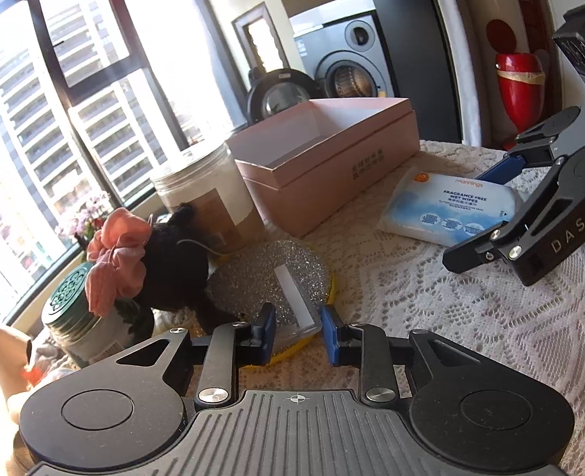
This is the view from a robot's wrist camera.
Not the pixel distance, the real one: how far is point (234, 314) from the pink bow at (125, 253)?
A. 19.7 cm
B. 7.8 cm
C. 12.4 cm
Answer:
B
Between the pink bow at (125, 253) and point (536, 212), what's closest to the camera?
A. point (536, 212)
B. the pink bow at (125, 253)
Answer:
A
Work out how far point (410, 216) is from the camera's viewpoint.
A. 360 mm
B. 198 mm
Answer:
B
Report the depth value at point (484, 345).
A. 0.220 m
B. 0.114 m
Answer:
B
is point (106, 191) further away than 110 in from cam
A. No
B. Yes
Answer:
A
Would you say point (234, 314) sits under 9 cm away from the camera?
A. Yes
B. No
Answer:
B
